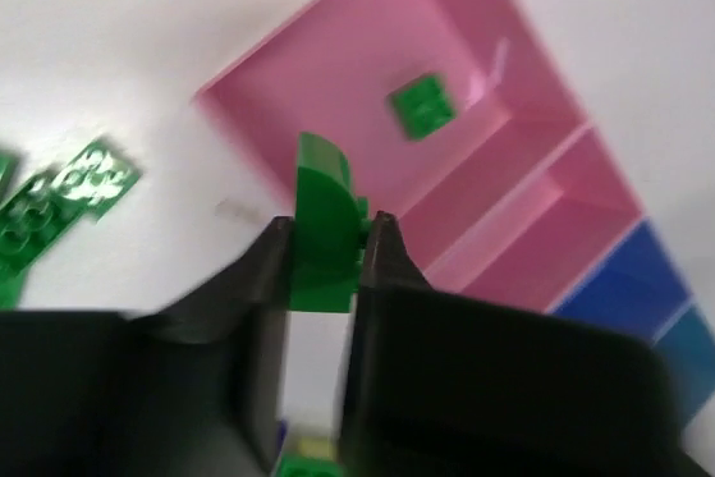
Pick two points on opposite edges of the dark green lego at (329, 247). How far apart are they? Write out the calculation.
Physical span ≈ 4.9 cm
Endpoints: (326, 312), (335, 147)
Span in pixels = √((335 − 326)² + (312 − 147)²) = 165 px
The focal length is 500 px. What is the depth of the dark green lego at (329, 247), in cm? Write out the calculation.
Distance = focal length × physical span ÷ span in pixels = 500 × 4.9 ÷ 165 = 14.8 cm
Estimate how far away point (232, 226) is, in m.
0.311
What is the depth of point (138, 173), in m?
0.292
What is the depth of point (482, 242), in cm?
36.0
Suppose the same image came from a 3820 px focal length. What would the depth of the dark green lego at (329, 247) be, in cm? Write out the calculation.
Distance = focal length × physical span ÷ span in pixels = 3820 × 4.9 ÷ 165 = 113.4 cm
